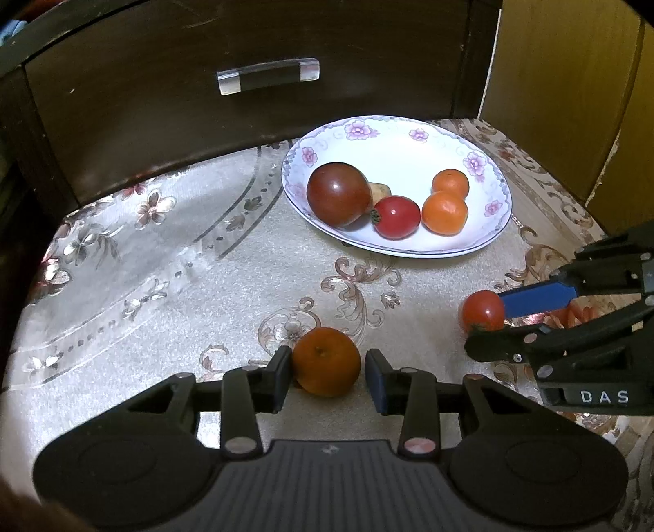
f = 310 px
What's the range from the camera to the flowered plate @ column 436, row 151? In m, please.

0.258 m

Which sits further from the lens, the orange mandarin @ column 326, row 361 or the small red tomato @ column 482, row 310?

the small red tomato

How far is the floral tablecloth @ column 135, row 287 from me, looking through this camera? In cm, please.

19.0 cm

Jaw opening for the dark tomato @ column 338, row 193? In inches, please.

1.6 in

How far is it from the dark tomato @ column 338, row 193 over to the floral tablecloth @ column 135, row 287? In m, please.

0.158 m

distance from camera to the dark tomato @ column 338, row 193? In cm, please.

17.9 cm

